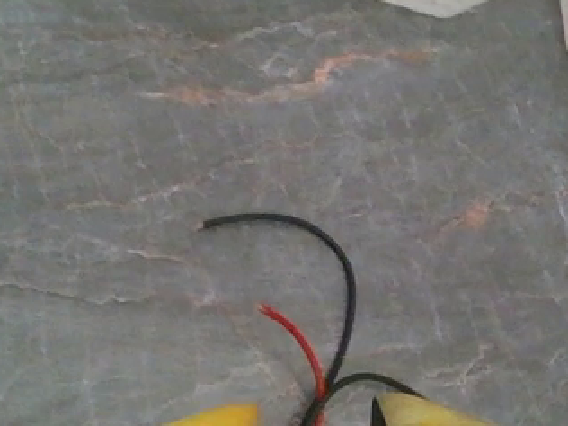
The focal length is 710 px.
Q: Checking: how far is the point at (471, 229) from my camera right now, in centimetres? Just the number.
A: 37.7
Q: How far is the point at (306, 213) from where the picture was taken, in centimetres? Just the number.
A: 34.6
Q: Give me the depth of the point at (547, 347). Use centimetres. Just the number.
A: 36.8
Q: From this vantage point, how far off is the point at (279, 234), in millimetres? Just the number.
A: 337
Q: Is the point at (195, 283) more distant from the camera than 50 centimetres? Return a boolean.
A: false
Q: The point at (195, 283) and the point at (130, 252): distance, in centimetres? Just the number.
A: 3.1
